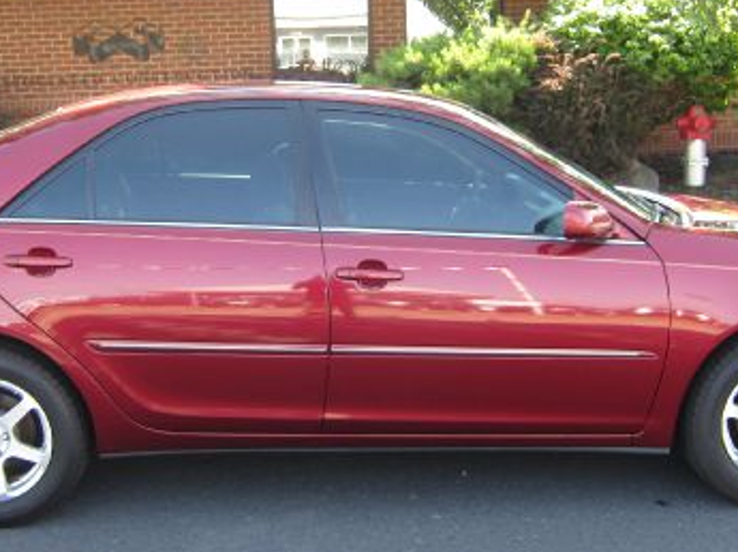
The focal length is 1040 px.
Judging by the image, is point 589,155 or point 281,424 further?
point 589,155

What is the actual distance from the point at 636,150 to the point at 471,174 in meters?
7.48

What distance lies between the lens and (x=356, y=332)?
365 cm

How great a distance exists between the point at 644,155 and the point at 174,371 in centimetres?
939

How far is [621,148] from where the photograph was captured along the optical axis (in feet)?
34.6

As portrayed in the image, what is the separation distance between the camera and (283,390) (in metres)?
3.71

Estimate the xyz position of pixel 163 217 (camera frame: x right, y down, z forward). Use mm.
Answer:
(-737, -211, 3720)

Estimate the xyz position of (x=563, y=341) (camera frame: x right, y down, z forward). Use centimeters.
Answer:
(68, 23, 369)

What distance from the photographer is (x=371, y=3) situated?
491 inches

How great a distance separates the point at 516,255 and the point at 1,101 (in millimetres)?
10189

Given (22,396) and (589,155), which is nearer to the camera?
(22,396)

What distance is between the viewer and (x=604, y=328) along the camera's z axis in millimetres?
3687

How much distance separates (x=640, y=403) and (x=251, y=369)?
4.60ft

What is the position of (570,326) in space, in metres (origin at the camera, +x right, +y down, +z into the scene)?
(0.71, 0.18, 3.68)

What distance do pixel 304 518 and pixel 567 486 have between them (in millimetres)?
1055

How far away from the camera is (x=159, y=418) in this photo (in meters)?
3.75

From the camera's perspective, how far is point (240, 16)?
1246 centimetres

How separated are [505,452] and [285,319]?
130 cm

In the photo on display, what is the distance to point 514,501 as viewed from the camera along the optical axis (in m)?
3.98

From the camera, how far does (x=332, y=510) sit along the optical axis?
155 inches
